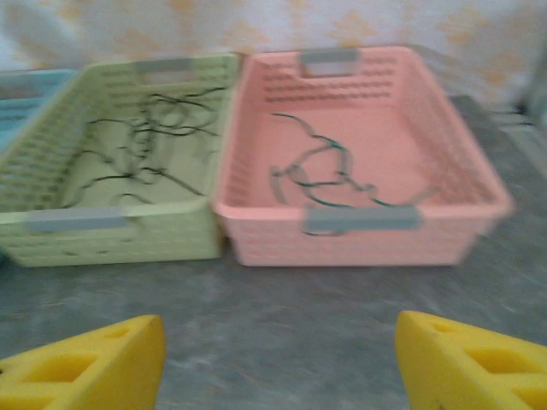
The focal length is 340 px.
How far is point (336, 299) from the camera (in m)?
0.275
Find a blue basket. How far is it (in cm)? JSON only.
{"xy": [26, 90], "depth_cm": 45.8}
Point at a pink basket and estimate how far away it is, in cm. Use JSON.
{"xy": [411, 144], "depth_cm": 40.1}
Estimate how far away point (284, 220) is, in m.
0.233
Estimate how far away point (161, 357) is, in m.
0.093
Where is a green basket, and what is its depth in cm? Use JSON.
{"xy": [46, 170], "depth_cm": 35.7}
